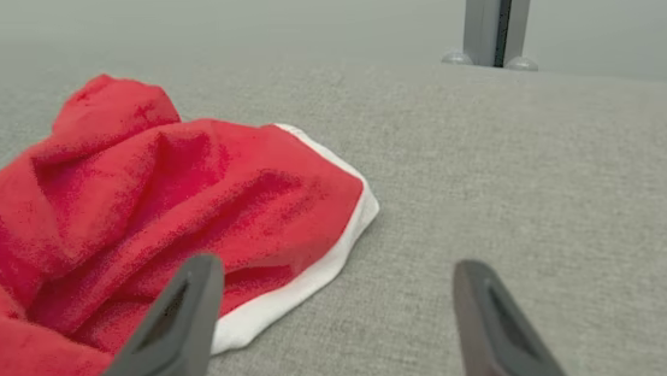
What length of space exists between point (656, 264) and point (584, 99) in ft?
0.483

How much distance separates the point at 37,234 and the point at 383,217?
0.129 meters

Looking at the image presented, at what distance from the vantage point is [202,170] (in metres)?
0.198

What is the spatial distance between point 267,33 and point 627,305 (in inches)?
24.30

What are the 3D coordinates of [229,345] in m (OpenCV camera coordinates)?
(-0.034, 0.051, 0.187)

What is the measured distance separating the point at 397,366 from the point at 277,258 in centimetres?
5.3

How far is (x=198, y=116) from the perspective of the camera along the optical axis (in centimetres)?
32.9

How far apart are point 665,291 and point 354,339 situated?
0.358ft

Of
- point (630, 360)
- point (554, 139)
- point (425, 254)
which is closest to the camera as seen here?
point (630, 360)

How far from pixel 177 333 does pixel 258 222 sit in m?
0.107

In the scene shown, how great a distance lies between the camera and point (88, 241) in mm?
165

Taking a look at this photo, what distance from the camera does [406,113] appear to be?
32.1 centimetres

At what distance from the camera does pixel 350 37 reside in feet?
2.313

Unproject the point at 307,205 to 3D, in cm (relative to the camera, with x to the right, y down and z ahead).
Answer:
(-0.9, 0.6, 19.8)

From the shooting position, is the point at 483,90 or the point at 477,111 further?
the point at 483,90

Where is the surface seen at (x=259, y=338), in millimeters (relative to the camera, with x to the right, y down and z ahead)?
(-24, 49, 193)

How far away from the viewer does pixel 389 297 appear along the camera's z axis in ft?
0.668

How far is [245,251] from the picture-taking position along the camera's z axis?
188 mm

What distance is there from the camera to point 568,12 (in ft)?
1.997

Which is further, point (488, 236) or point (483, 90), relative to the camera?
point (483, 90)

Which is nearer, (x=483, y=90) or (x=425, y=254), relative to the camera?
(x=425, y=254)

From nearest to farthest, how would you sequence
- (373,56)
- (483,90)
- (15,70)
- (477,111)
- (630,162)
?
(630,162), (477,111), (483,90), (15,70), (373,56)

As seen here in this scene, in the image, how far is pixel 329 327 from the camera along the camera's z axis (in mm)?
195
